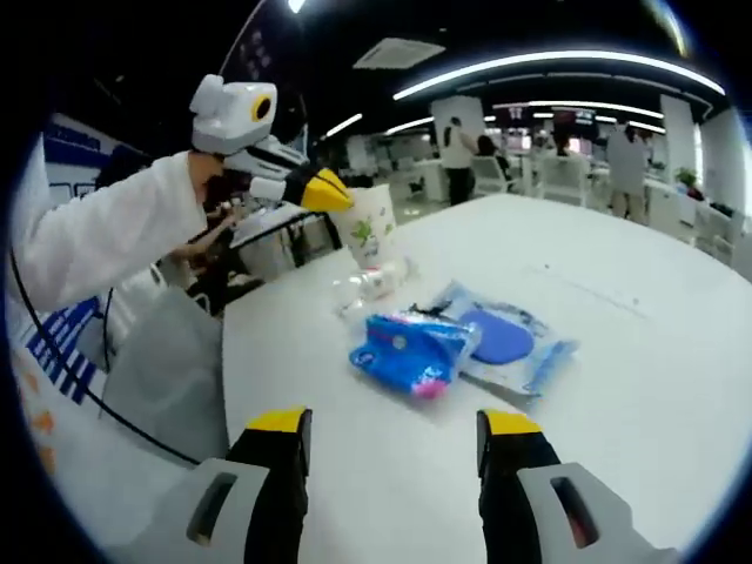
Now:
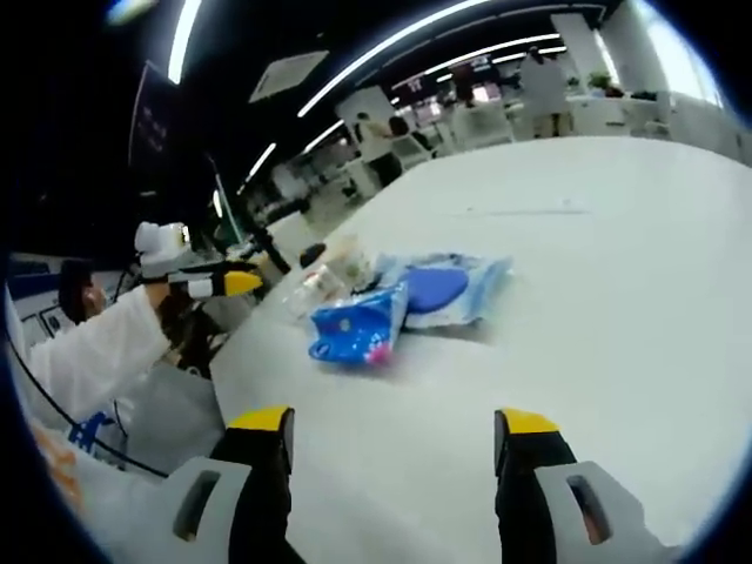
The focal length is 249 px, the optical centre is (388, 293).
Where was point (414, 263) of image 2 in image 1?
[483, 304]
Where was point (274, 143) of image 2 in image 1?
[360, 114]
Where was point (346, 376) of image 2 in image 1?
[382, 394]
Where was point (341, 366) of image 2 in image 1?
[379, 381]
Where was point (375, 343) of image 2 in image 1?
[428, 377]
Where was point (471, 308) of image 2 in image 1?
[533, 380]
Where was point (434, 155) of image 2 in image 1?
[510, 187]
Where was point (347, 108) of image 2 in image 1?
[441, 108]
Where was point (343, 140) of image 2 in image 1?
[427, 136]
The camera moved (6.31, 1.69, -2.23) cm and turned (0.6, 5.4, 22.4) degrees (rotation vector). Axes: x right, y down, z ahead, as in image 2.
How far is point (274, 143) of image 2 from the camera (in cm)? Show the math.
Same point in image 1: (360, 114)
Lens distortion: too large to triangulate
Estimated depth ≈ 393.0 cm
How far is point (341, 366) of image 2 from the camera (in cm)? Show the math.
Same point in image 1: (379, 381)
Lens distortion: small
With the camera's turn undone = (379, 381) rotated by (-0.6, -5.4, -22.4) degrees = (391, 385)
Disparity in x = 391 − 341 = 50 px
Pixels from centre = 391 − 388 = 3 px
Depth = (focal length × move right − pixels from centre × move ahead) / disparity = (249 × 6.31 − 3 × (-2.23)) / 50 = (1571.19 − (-6.69)) / 50 = 1577.88 / 50 = 31.6 cm
